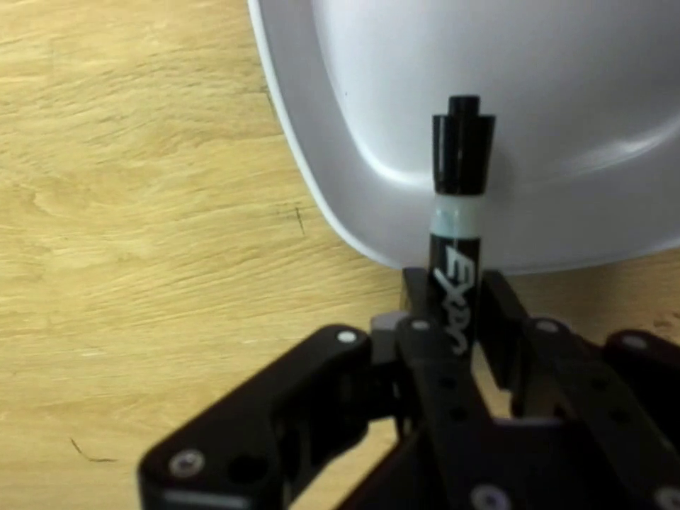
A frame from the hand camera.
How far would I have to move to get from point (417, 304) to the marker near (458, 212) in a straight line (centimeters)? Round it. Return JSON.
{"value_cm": 4}

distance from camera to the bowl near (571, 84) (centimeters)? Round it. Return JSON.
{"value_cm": 22}

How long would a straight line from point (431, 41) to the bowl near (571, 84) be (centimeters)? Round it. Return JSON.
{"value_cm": 6}

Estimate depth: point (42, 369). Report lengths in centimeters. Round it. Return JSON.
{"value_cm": 38}

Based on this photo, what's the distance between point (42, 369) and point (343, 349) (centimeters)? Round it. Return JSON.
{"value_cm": 35}

